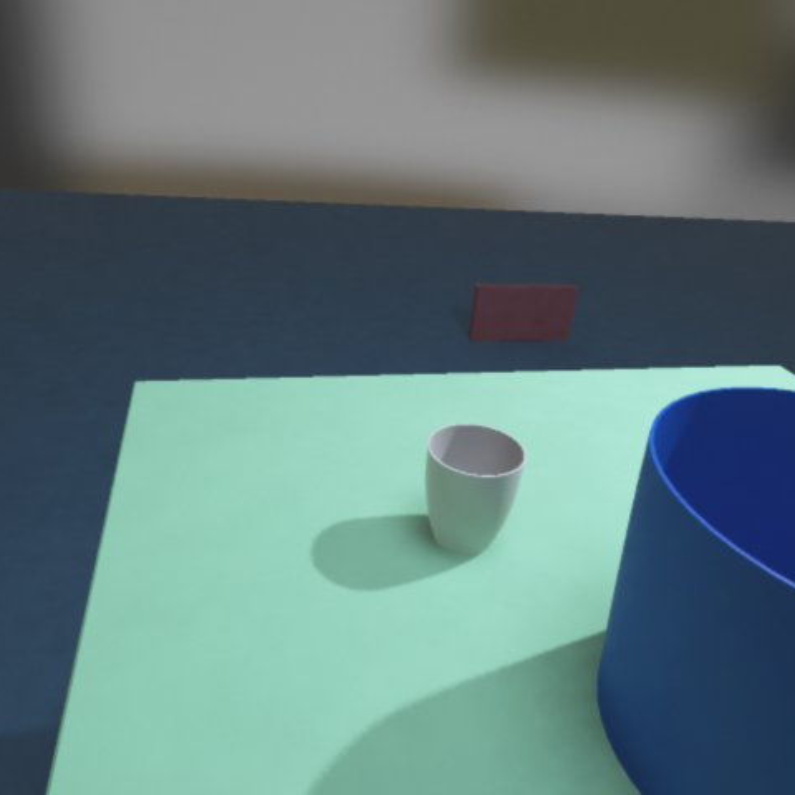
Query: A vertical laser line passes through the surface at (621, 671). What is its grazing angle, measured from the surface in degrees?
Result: 4
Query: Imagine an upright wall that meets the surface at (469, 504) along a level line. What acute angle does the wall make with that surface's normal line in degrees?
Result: 86
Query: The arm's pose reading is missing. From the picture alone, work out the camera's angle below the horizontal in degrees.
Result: 28
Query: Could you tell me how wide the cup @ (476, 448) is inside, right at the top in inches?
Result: 2.6
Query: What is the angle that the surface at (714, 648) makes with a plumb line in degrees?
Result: 3
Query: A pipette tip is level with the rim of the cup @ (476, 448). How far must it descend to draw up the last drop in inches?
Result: 2.9
